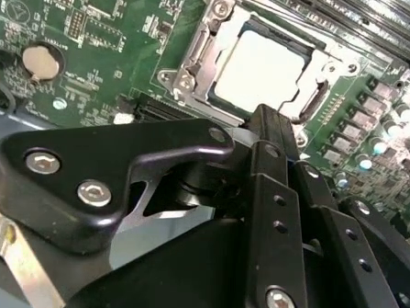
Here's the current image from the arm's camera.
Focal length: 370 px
- Can the hand, opened 2 cm, get around the cpu @ 260,70?
- No.
- Camera-to-cpu @ 260,70 range?
- 20.3 cm.
